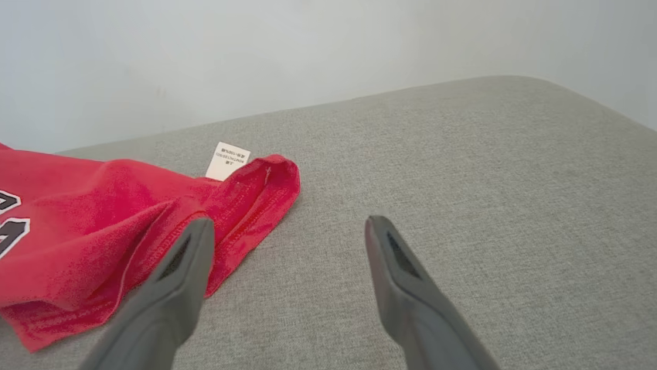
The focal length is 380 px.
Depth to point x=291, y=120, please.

The camera is 40cm from point x=291, y=120.

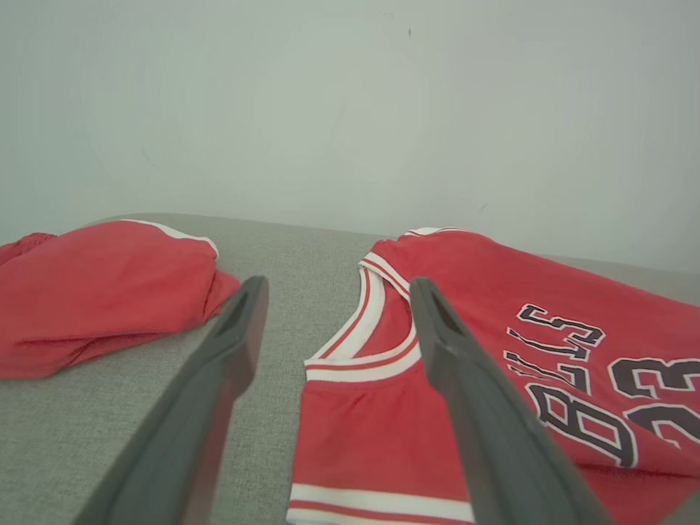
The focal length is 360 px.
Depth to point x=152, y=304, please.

The camera is 24cm from point x=152, y=304.

